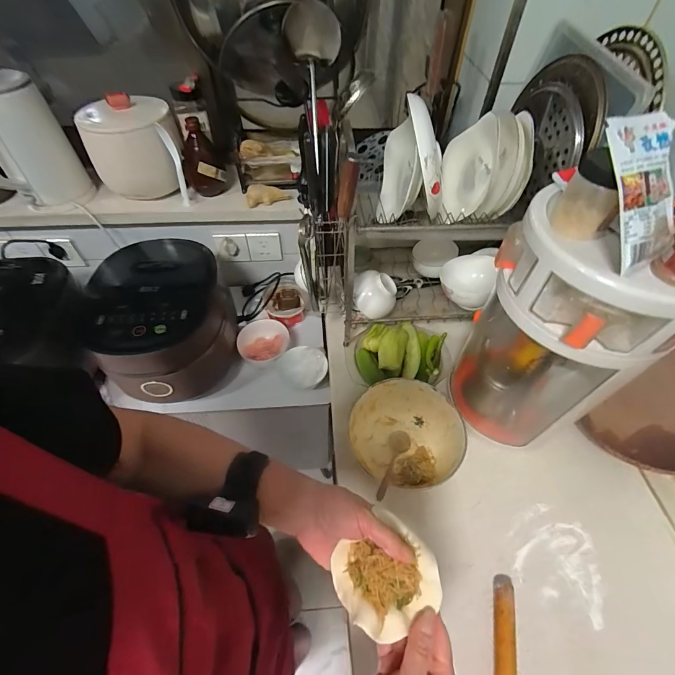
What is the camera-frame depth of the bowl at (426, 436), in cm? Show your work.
Opposite edges: (348, 434), (466, 434)
True span across the line of sight ~ 22.0 cm
Span in pixels = 466 - 348 = 118 px
Focal length ~ 360 px
Depth = focal length * true span / span in pixels = 360 * 22.0 / 118 = 67.1 cm
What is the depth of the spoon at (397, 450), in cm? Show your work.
Opposite edges: (397, 431), (380, 501)
True span across the line of sight ~ 12.6 cm
Span in pixels = sqrt((397 - 380)**2 + (501 - 431)**2) = 72 px
Depth = focal length * true span / span in pixels = 360 * 12.6 / 72 = 63.0 cm
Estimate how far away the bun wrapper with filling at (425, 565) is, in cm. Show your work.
Opposite edges: (333, 550), (408, 634)
True span across the line of sight ~ 11.1 cm
Span in pixels = sqrt((408 - 333)**2 + (634 - 550)**2) = 113 px
Depth = focal length * true span / span in pixels = 360 * 11.1 / 113 = 35.4 cm
